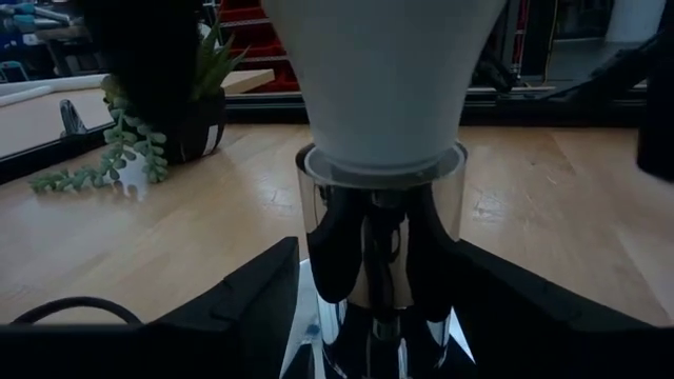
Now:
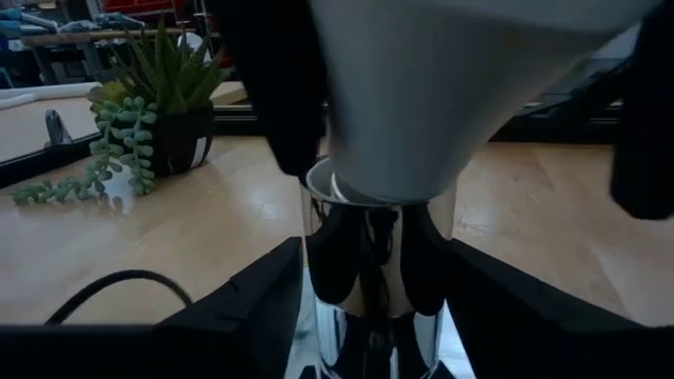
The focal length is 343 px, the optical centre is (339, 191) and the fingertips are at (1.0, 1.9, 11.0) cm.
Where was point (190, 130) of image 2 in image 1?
[202, 117]
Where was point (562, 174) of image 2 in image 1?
[583, 157]
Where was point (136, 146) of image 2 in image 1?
[149, 134]
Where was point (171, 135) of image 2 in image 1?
[183, 122]
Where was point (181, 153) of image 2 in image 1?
[195, 140]
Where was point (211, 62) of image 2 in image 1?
[220, 49]
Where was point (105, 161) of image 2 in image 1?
[119, 149]
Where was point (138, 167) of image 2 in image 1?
[152, 155]
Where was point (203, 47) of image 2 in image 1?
[213, 36]
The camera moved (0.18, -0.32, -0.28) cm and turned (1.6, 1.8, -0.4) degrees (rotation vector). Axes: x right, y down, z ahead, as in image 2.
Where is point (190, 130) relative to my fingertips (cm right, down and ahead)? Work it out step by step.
In image 1: (202, 117)
Lens distortion: small
Without the rotation = (202, 117) rotated by (-1.6, -1.8, 0.4) degrees = (191, 125)
Disparity in y = 125 - 130 = -5 px, too small to triangulate
Estimated depth: about 30.0 cm
Right of the camera: about -13.2 cm
Down from the camera: about -5.5 cm
From the fingertips = (right, down, depth) - fingertips = (-13.2, -5.5, 30.0) - (1.0, 1.9, 11.0) = (-14.2, -7.4, 19.0) cm
Would the fingertips close on that exact spot? no
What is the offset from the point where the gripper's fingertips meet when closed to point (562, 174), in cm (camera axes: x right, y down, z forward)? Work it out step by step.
In image 1: (583, 157)
Lens distortion: small
Without the rotation = (583, 157) rotated by (-1.6, -1.8, 0.4) degrees = (567, 169)
Disparity in x = 567 - 562 = 5 px, too small to triangulate
Estimated depth: about 26.3 cm
Right of the camera: about 17.4 cm
Down from the camera: about -1.4 cm
From the fingertips = (right, down, depth) - fingertips = (17.4, -1.4, 26.3) - (1.0, 1.9, 11.0) = (16.4, -3.3, 15.3) cm
Would the fingertips close on that exact spot? no
